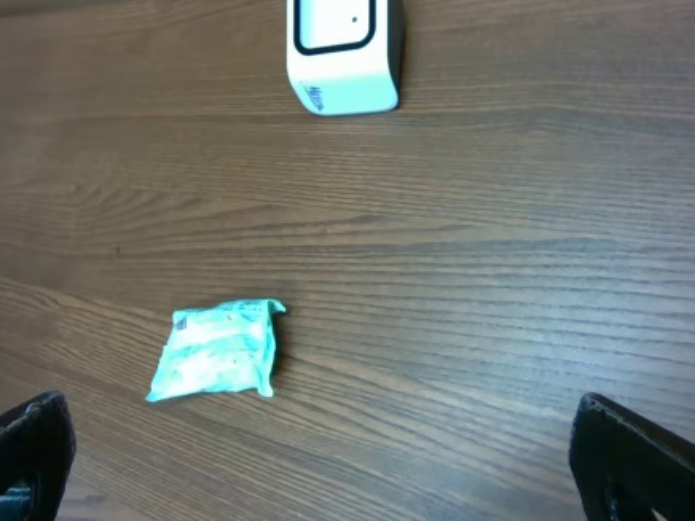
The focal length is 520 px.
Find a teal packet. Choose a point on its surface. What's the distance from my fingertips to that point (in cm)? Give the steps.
Where the fingertips would meet: pixel (317, 421), depth ≈ 9.5 cm
Teal packet: pixel (219, 348), depth ≈ 41.8 cm
Ahead = object depth − fingertip depth = 41.8 − 9.5 = 32.3 cm
Right of the fingertips ≈ -8.0 cm
Down from the fingertips ≈ 5.9 cm
Total distance = √(ahead² + right² + down²) = √(32.3² + (-8.0)² + 5.9²) = 33.8 cm
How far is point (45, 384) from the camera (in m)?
0.522
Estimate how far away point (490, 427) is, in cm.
34.7
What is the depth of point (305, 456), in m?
0.393
